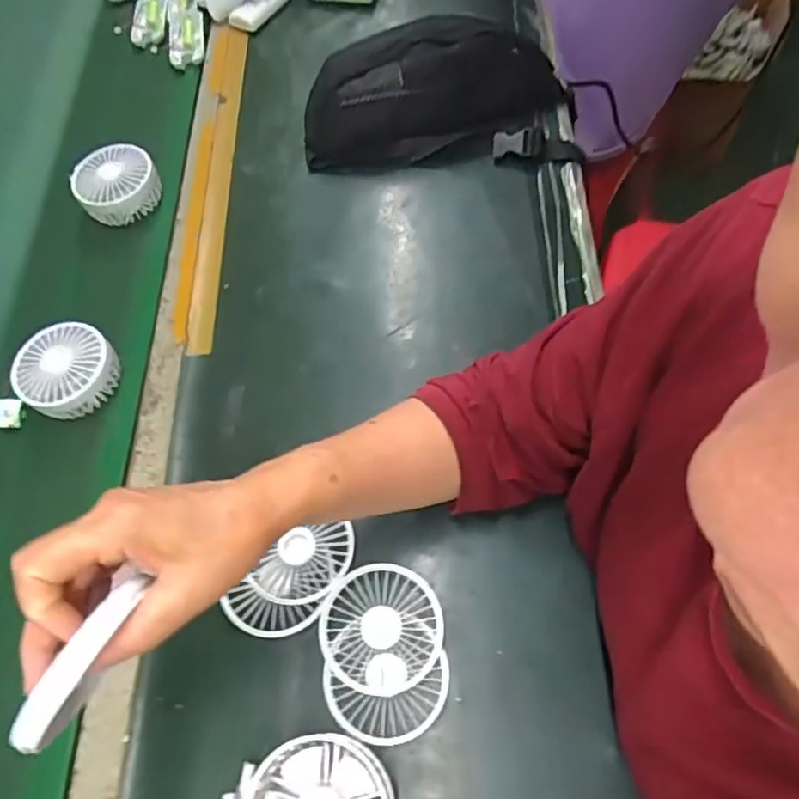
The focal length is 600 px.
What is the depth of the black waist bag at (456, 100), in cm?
67.3
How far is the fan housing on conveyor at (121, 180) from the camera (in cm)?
66.0
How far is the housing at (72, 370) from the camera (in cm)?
56.2
